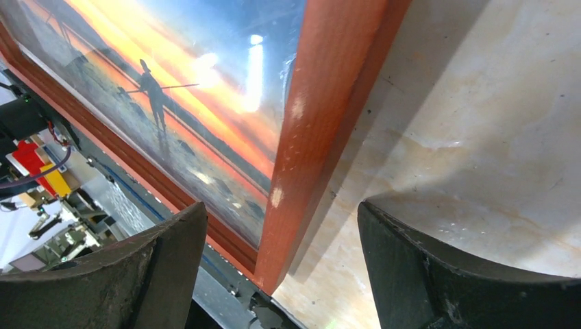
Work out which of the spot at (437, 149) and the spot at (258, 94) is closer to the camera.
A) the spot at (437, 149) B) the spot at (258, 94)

A

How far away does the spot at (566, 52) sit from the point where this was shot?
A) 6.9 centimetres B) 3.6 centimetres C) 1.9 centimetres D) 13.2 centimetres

A

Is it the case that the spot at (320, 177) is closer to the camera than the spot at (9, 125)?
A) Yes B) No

A

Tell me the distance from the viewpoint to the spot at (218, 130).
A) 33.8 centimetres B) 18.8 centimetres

B

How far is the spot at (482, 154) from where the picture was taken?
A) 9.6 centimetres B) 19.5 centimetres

A

